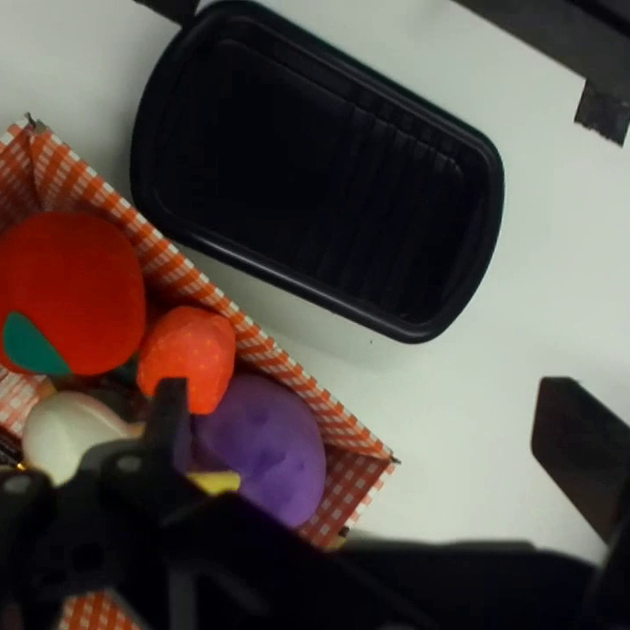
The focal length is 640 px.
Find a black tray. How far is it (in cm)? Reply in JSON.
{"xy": [320, 175], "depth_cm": 43.5}
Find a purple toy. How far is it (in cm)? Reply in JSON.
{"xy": [276, 454], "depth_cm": 32.1}
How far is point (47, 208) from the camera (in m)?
0.350
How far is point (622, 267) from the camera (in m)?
0.504
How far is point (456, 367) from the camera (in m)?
0.471
